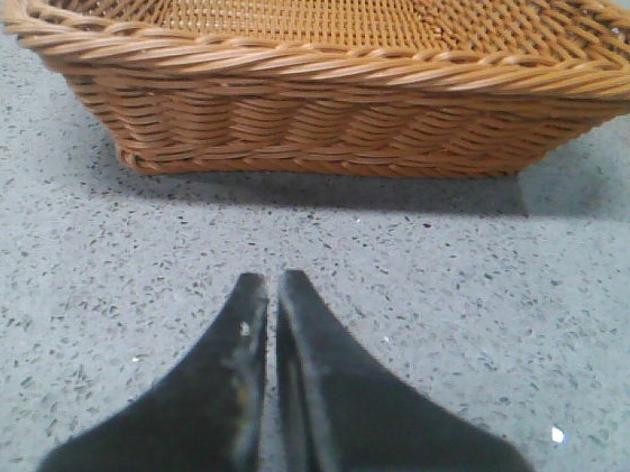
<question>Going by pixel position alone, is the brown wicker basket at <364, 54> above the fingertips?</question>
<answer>Yes.</answer>
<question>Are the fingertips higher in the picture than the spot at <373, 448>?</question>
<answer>Yes.</answer>
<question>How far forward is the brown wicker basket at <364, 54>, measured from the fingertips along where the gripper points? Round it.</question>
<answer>Around 0.08 m to go.</answer>
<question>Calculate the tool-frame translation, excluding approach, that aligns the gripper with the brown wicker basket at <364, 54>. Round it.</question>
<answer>Go 0.03 m right and 0.05 m up.</answer>
